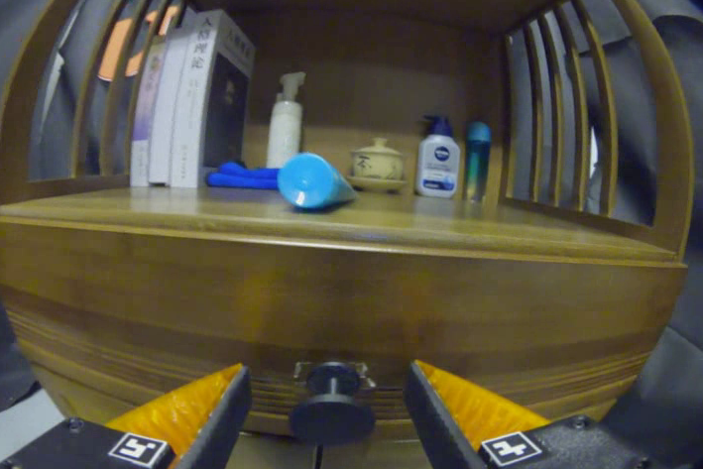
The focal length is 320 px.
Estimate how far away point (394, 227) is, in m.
0.138
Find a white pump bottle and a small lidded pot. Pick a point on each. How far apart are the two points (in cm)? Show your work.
White pump bottle: pixel (287, 126), depth ~ 41.2 cm
Small lidded pot: pixel (378, 162), depth ~ 39.2 cm
Offset across the image ~ 13.9 cm
Depth offset = 41.2 - 39.2 = 2.0 cm
Straight-line distance = sqrt(offset across the image**2 + depth offset**2) = sqrt(13.9**2 + 2.0**2) = 14.0 cm
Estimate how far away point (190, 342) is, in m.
0.146
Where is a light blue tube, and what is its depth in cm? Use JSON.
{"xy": [313, 181], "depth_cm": 16.6}
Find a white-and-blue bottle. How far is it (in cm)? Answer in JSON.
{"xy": [437, 161], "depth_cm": 42.3}
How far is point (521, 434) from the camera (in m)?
0.066
